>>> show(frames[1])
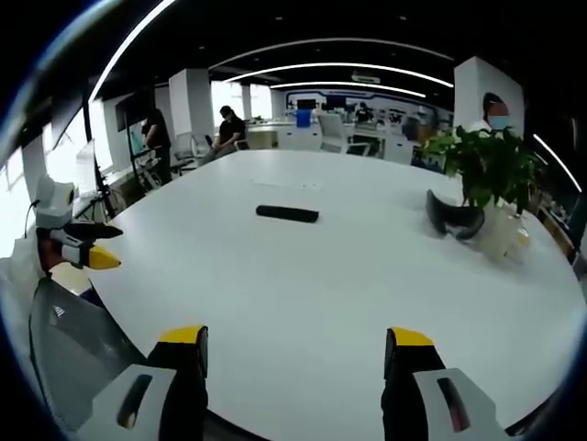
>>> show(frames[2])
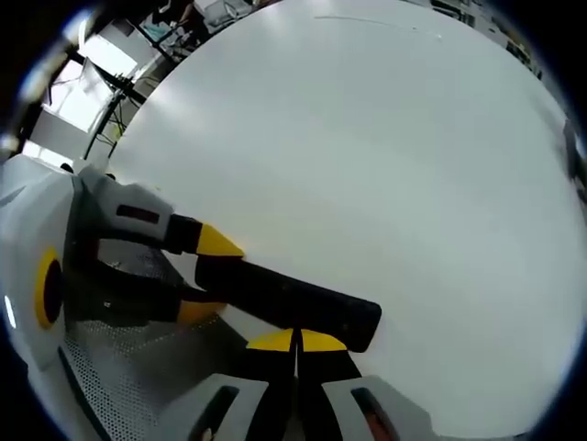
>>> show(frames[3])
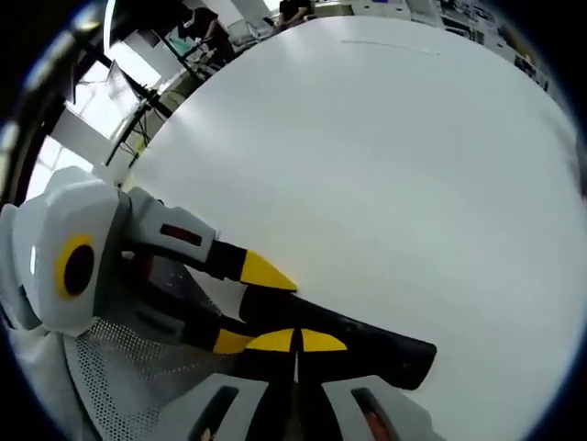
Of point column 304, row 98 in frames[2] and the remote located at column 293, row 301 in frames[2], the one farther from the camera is point column 304, row 98 in frames[2].
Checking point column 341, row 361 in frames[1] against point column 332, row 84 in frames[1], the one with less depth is point column 341, row 361 in frames[1].
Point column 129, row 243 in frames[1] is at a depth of 384 mm.
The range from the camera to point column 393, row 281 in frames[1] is 280 mm.
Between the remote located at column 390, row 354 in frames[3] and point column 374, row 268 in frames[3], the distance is 62 mm.
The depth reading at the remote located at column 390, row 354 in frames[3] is 94 mm.
